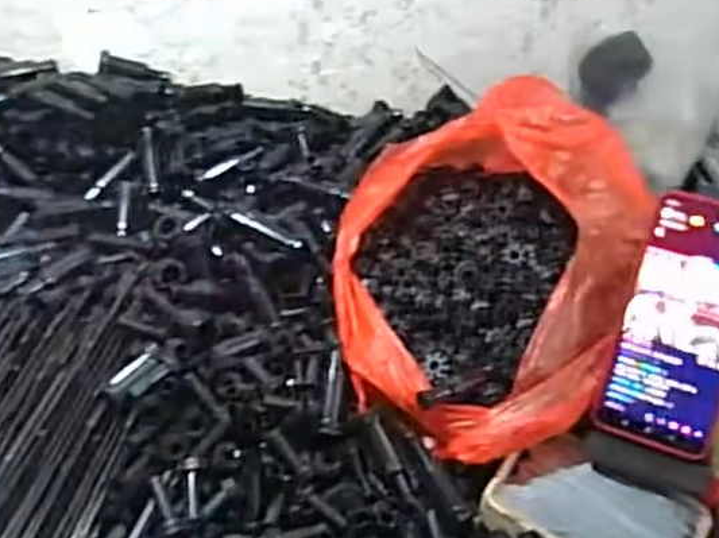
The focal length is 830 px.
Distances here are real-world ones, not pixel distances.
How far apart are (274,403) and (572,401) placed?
0.197 m

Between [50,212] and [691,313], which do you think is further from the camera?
[50,212]

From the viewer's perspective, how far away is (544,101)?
2.106 ft

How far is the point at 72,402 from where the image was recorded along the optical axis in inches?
21.98

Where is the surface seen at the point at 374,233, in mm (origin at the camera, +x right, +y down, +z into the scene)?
(12, -27, 645)

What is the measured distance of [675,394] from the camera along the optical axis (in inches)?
21.19

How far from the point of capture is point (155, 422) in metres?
0.557

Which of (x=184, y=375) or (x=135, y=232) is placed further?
(x=135, y=232)

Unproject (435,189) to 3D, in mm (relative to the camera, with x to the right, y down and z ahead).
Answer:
(61, -65, 669)

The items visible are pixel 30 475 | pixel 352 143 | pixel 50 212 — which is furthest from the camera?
pixel 352 143

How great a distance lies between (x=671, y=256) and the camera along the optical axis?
53.1 cm

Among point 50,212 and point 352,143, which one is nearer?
point 50,212

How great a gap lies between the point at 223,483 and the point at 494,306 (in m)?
0.221

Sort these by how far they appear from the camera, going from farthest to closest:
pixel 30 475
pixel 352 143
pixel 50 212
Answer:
1. pixel 352 143
2. pixel 50 212
3. pixel 30 475

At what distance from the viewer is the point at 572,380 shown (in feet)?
1.795

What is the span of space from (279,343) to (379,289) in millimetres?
84

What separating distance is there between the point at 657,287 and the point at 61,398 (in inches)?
15.75

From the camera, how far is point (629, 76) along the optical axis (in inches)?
28.59

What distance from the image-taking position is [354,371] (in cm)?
57.1

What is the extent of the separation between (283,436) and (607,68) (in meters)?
0.434

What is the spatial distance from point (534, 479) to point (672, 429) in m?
0.096

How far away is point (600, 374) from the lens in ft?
1.809

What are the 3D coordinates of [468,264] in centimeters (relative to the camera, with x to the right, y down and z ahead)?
(8.1, -0.3, 61.4)
